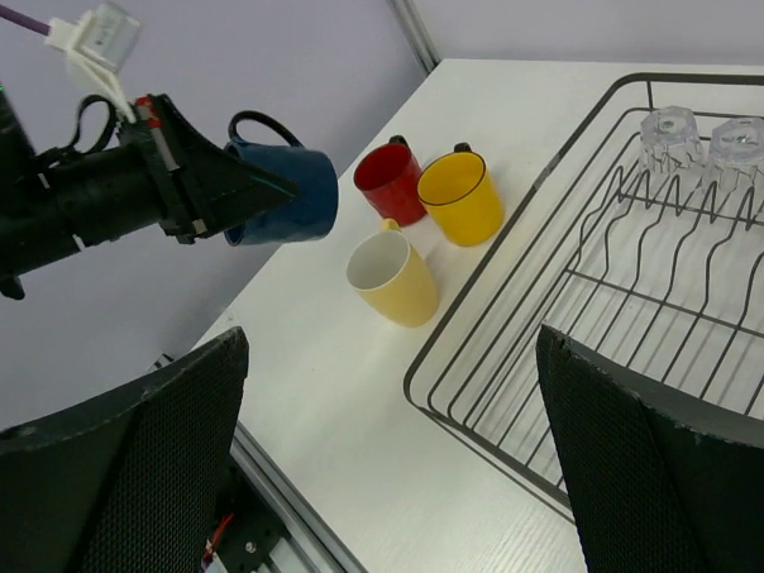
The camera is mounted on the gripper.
Input: distance gripper fingertips→the yellow mug at column 394, row 294, in cm? Digits only.
Output: 37.3
Input: Is it the dark blue mug at column 306, row 218 or the dish rack at column 672, row 275 that's closer to the gripper fingers?
Output: dark blue mug
